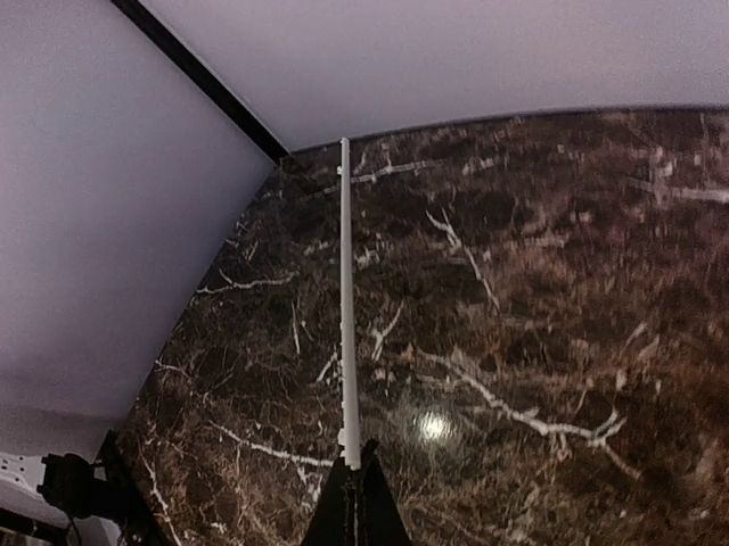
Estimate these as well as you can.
<question>For the point at column 153, row 50 and the point at column 627, row 530, how much farther from the camera is the first in inches? Answer in a sentence.</question>
<answer>The depth of the point at column 153, row 50 exceeds that of the point at column 627, row 530 by 18.6 inches.</answer>
